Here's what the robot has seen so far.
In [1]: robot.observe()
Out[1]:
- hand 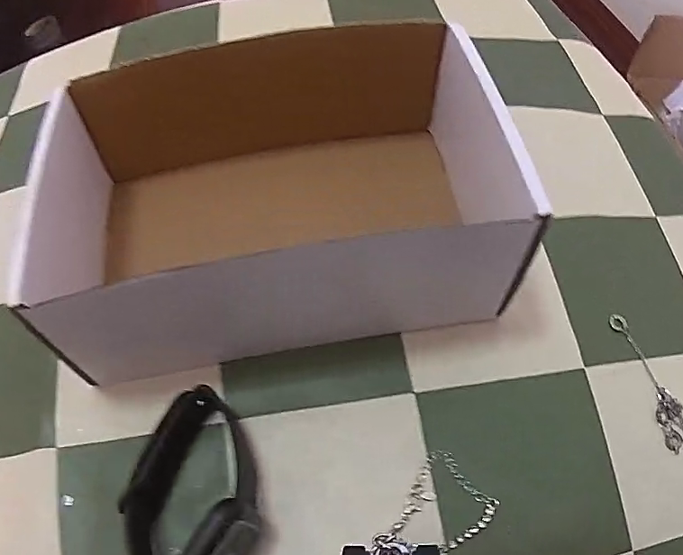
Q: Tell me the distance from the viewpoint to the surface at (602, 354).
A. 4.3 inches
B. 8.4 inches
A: B. 8.4 inches
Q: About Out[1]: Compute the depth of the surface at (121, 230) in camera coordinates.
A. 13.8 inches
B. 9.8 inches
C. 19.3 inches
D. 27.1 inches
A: B. 9.8 inches
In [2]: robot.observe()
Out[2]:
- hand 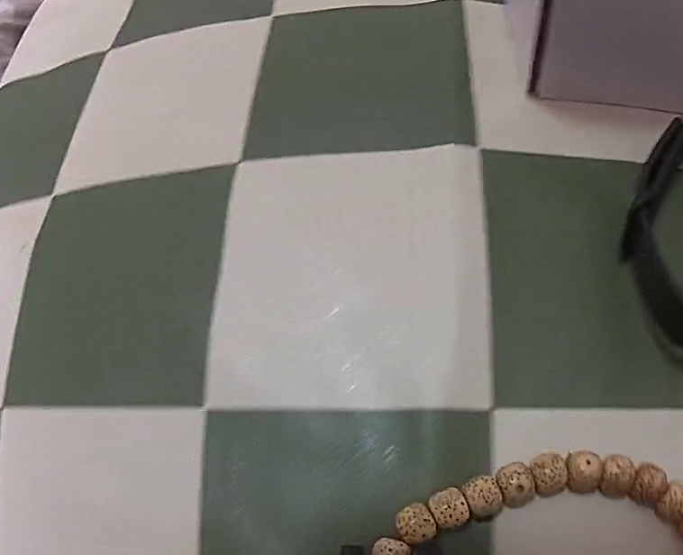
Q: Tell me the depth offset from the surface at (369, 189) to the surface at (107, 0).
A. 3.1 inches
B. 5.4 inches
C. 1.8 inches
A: A. 3.1 inches
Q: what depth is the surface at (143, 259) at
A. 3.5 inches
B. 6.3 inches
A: B. 6.3 inches
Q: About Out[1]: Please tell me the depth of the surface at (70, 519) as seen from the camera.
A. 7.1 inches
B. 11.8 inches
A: A. 7.1 inches
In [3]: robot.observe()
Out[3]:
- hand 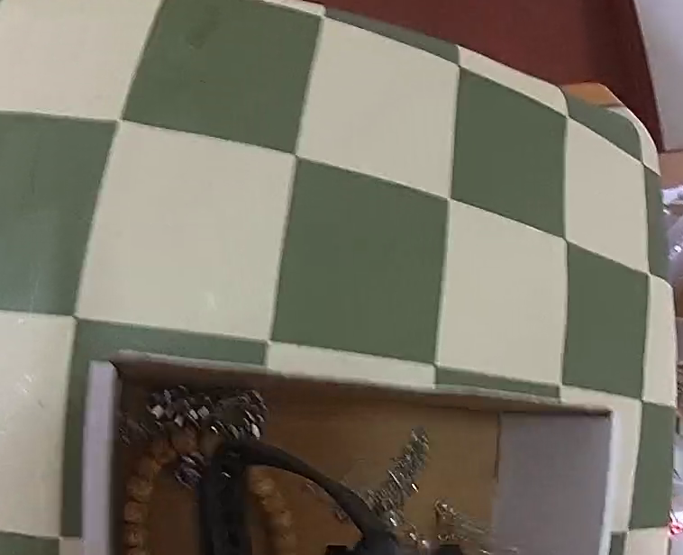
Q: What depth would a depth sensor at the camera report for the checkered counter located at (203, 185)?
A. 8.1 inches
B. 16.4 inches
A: A. 8.1 inches
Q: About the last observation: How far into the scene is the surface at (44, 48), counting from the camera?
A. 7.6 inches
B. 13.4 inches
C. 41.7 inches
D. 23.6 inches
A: A. 7.6 inches
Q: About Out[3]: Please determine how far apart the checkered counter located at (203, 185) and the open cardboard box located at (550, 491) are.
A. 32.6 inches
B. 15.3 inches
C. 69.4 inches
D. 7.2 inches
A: D. 7.2 inches
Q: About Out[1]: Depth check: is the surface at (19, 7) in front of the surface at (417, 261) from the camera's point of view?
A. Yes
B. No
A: B. No
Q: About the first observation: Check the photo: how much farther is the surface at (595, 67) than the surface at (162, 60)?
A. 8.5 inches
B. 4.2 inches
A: B. 4.2 inches
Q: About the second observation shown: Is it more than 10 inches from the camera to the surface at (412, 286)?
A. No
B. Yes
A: A. No
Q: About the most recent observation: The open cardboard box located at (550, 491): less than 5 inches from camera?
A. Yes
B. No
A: B. No
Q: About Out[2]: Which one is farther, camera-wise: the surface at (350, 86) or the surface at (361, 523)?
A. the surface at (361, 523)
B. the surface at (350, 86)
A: B. the surface at (350, 86)
